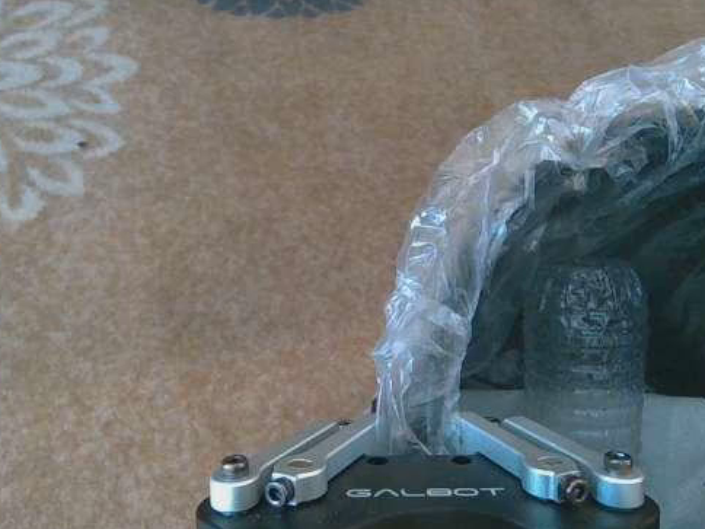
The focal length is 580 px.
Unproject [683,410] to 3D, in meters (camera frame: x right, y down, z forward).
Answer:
(0.137, 0.060, 0.229)

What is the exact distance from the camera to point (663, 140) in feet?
0.59

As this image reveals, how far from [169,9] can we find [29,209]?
286mm

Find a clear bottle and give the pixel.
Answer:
[583, 356]

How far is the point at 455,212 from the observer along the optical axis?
0.16 m

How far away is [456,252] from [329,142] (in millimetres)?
460

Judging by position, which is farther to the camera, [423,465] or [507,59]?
[507,59]

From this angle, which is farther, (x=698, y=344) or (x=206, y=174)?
(x=206, y=174)

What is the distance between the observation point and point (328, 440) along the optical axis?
152 mm

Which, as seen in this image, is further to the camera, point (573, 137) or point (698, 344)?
point (698, 344)

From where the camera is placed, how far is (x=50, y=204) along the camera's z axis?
0.52 m

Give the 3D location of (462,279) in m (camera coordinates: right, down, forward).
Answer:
(0.031, 0.004, 0.159)

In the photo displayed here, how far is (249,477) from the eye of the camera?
127 mm

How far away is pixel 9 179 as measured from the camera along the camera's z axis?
1.717 ft

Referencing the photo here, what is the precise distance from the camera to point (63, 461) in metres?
0.42

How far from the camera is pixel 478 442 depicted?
5.85 inches

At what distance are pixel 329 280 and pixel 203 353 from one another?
0.417ft

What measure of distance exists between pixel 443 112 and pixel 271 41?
0.21 meters
